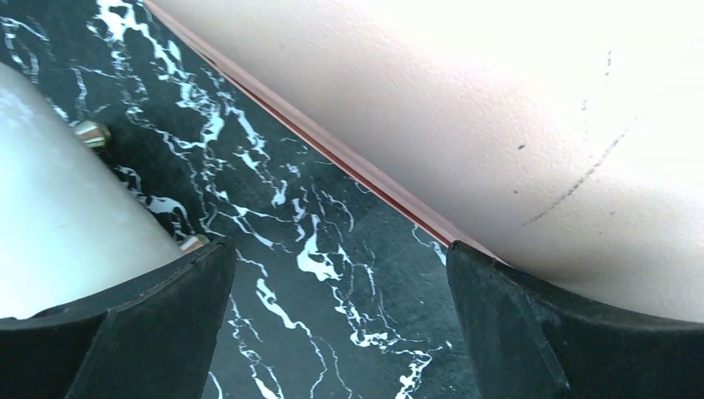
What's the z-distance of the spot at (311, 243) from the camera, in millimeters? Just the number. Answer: 300
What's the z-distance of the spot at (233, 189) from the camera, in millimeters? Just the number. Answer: 299
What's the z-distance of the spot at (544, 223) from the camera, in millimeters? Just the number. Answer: 90
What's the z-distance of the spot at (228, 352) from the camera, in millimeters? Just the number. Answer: 322
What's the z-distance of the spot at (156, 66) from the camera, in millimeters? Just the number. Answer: 289
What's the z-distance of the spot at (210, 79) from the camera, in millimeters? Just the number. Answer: 287
